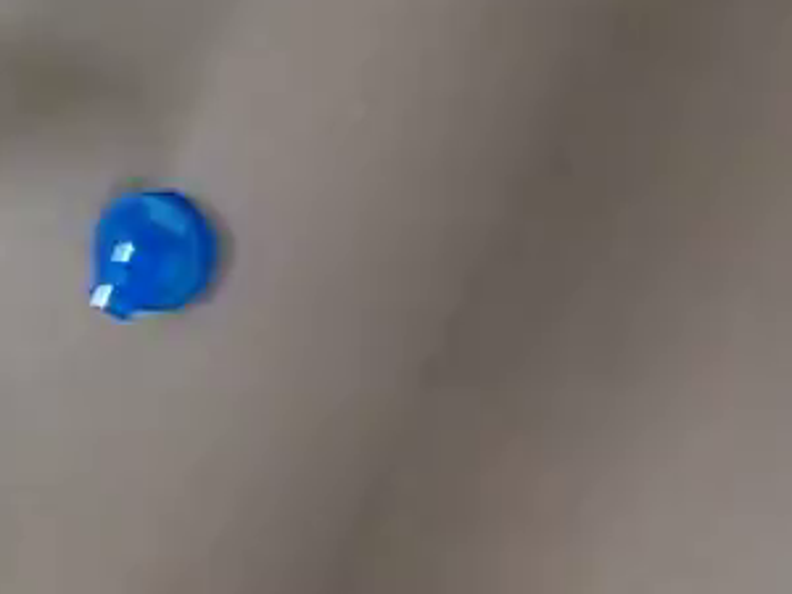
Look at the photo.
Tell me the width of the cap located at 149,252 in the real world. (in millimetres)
~64 mm

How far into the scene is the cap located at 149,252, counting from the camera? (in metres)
~0.510 m

